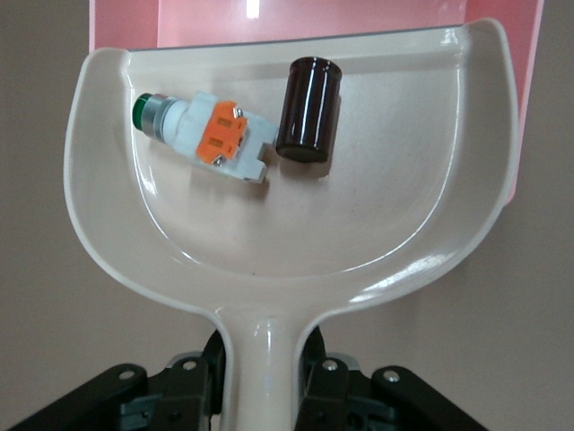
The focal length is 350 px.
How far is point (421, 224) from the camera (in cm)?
18.6
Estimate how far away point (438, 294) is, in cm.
36.4
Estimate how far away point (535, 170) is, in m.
0.35
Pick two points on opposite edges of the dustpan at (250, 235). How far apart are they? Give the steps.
True size ≈ 17.8 cm
Endpoints: (84, 248), (497, 216)
Size in the image = √((497 - 84)² + (248 - 216)²) = 414 px
